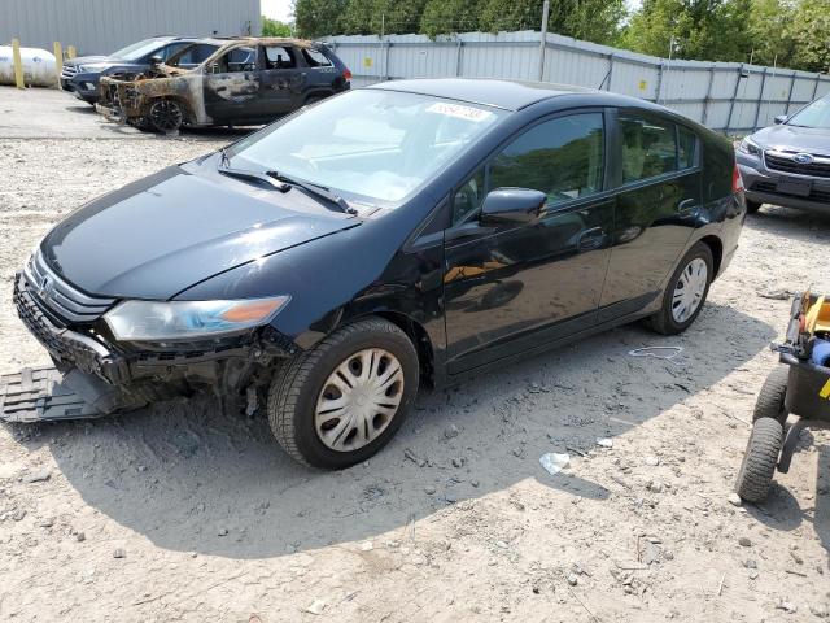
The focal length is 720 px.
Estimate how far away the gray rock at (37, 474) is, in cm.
306.1
